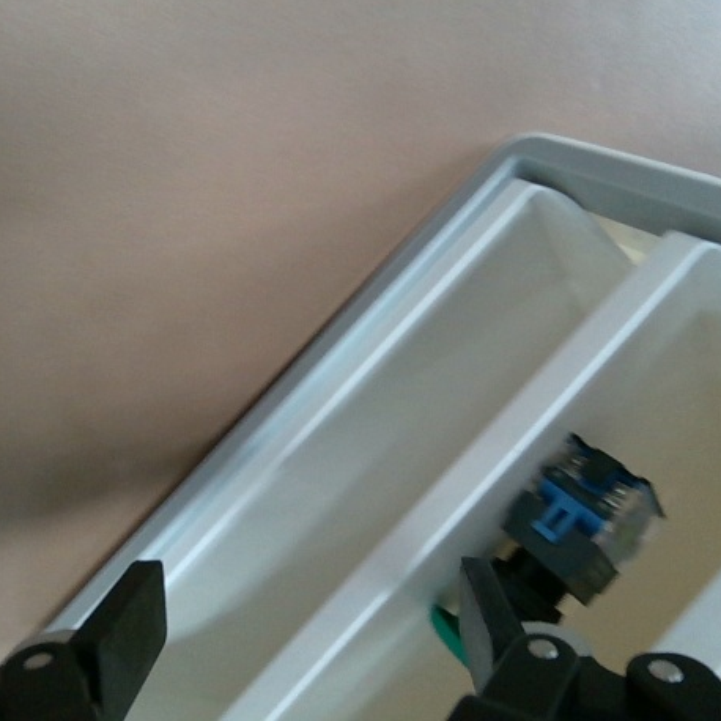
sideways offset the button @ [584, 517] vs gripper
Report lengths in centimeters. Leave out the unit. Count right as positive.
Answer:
7.7
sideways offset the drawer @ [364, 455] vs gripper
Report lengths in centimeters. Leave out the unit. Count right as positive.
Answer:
1.5
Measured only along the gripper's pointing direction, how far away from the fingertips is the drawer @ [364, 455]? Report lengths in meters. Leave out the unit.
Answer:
0.084
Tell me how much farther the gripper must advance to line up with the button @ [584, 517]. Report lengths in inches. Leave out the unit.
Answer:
0.4
